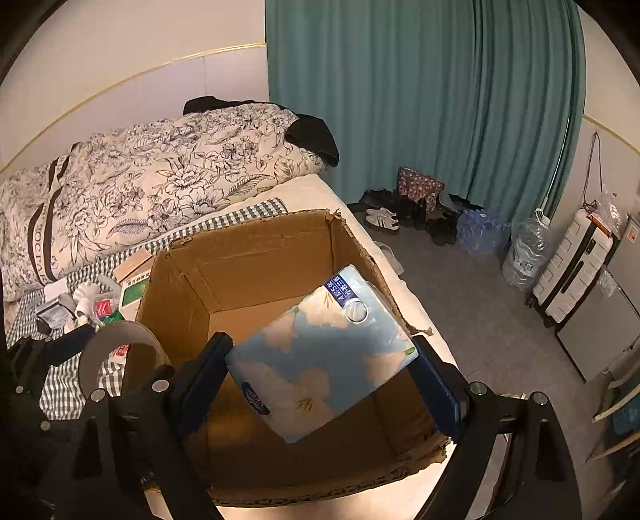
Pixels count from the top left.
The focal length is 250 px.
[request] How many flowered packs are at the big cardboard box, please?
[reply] Just one
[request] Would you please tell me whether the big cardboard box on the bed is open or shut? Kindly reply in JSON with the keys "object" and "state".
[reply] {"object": "cardboard box", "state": "open"}
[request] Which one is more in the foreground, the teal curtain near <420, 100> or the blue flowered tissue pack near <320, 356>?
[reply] the blue flowered tissue pack
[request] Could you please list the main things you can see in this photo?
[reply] I can see a cardboard box, a flowered pack, a bed with patterned bedding, a curtain, a roll of tape, shoes, a water bottle and a suitcase.
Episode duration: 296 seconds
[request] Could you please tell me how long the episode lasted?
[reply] The episode lasted 296 seconds.
